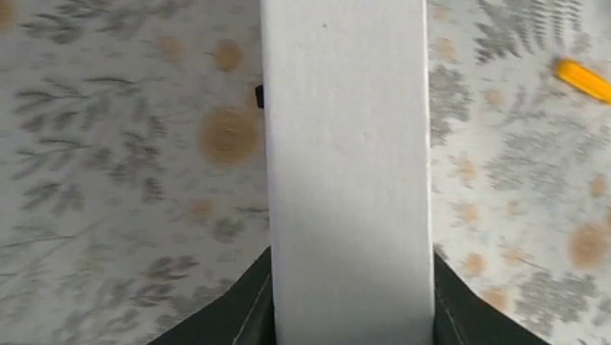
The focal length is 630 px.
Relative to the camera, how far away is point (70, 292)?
411 mm

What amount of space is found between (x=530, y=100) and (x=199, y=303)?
30.5 centimetres

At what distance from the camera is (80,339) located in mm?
415

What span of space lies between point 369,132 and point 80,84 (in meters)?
0.345

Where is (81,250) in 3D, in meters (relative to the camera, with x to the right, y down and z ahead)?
(-0.141, 0.049, 0.411)

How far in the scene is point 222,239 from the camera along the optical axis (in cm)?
43.6

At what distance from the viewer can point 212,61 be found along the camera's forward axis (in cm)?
42.6

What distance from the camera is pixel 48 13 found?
0.395m

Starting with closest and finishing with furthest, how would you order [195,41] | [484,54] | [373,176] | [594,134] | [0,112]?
[373,176] < [0,112] < [195,41] < [484,54] < [594,134]

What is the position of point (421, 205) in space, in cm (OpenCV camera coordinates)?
(1.8, 0.5, 9.7)

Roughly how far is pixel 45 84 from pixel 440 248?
0.302 metres

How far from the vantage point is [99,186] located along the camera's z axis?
0.411 metres

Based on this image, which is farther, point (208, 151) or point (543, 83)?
point (543, 83)

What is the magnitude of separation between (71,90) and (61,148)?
37 mm

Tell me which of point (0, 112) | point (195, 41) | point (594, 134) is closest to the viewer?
point (0, 112)

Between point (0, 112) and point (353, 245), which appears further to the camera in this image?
point (0, 112)

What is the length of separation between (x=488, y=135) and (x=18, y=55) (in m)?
0.337

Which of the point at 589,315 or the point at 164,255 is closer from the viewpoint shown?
the point at 164,255

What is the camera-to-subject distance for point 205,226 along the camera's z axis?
0.432m

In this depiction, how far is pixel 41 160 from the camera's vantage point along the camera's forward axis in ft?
1.314

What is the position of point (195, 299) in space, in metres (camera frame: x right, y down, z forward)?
(-0.074, 0.086, 0.434)

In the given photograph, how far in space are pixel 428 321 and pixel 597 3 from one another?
50.4cm

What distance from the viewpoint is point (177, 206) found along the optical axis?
0.426 m
